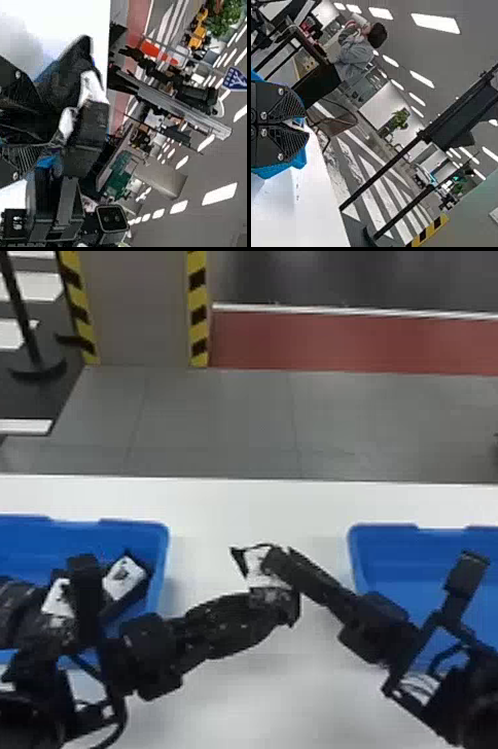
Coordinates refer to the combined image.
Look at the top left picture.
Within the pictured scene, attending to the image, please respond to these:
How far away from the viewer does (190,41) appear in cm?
877.8

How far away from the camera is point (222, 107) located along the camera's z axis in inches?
78.66

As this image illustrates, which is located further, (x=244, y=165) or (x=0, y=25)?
(x=244, y=165)

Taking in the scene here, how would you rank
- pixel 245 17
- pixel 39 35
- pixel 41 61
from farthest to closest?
pixel 245 17, pixel 41 61, pixel 39 35

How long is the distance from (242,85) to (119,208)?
148.85 inches

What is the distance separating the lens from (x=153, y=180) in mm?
6947

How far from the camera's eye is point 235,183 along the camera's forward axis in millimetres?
3972

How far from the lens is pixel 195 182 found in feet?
19.975

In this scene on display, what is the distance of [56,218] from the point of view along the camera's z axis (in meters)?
0.226

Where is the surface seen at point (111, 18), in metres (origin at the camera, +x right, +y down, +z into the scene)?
(-0.131, -1.134, 2.396)

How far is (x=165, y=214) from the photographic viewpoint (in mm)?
6937

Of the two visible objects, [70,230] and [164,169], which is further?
[164,169]

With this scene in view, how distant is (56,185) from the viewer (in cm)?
23.4

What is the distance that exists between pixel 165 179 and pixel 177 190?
0.494 m

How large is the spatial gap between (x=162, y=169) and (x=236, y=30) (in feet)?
25.625

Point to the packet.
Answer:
(65,85)

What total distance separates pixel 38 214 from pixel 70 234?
0.054m

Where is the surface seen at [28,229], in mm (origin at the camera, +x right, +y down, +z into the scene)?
(-107, 119, 244)
